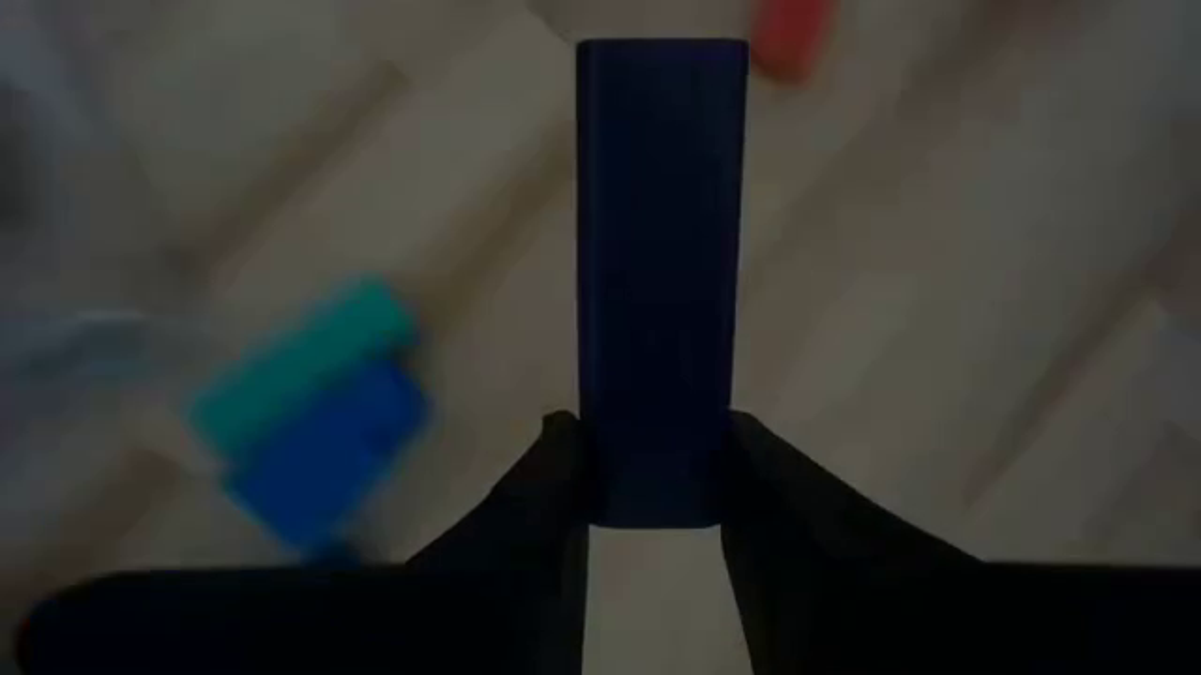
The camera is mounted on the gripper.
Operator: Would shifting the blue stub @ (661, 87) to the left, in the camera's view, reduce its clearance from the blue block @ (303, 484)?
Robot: yes
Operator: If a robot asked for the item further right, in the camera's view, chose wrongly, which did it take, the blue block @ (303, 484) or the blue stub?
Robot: the blue block
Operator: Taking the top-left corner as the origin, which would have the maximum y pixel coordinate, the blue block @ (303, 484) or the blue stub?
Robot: the blue block
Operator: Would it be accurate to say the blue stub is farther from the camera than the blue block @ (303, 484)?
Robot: no
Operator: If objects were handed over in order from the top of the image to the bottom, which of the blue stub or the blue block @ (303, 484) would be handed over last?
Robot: the blue block
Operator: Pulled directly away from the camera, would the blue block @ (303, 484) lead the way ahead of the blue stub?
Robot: yes
